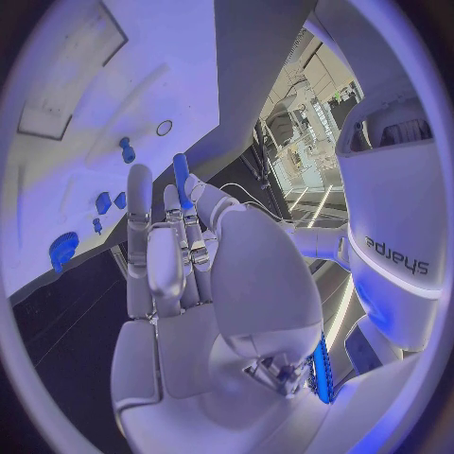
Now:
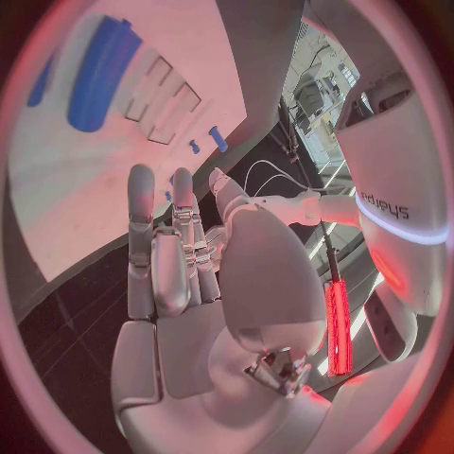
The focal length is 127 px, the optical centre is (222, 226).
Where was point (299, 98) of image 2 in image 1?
[270, 127]
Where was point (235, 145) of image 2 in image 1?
[198, 163]
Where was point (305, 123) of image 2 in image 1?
[273, 152]
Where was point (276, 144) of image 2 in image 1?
[247, 168]
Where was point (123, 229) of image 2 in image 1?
[45, 266]
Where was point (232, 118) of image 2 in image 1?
[198, 120]
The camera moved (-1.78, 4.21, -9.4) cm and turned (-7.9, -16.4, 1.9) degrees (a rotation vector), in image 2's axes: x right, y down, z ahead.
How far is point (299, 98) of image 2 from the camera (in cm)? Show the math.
In image 1: (270, 127)
Lens distortion: too large to triangulate
Depth by eye ≈ 116.6 cm
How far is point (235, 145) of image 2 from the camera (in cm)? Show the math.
In image 1: (198, 163)
Lens distortion: too large to triangulate
Depth by eye ≈ 42.0 cm
